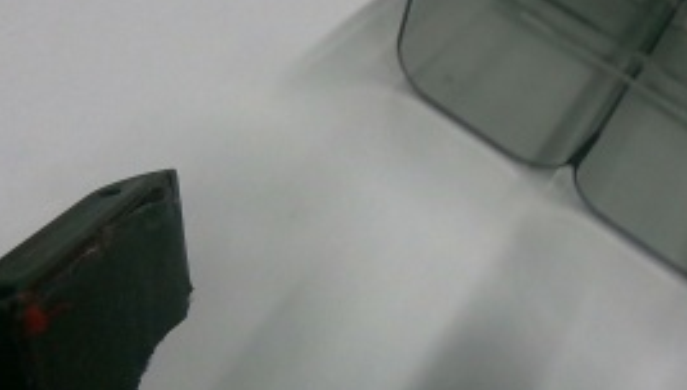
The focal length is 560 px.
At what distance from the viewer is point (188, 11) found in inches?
6.81

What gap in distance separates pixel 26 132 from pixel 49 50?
28 mm

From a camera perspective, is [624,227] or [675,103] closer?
[624,227]

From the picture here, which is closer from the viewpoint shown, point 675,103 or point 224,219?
point 224,219

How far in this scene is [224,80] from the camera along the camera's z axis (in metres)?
0.161

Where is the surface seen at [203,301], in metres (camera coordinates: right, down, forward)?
(-0.031, 0.024, 0.128)

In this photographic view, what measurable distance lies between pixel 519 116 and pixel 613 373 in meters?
0.078

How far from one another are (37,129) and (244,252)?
6.1 cm

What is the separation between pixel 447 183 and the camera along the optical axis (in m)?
0.152

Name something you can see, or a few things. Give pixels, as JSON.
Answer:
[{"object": "box", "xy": [675, 62]}]

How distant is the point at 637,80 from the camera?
183 mm

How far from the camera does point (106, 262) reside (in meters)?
0.072

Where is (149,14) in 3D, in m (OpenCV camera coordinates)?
(-0.057, -0.054, 0.171)

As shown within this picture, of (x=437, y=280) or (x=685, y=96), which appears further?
(x=685, y=96)

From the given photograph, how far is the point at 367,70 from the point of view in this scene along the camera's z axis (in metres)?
0.170

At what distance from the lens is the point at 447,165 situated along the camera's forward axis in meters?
0.155

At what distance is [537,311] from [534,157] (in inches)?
1.87

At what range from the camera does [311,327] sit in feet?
0.419
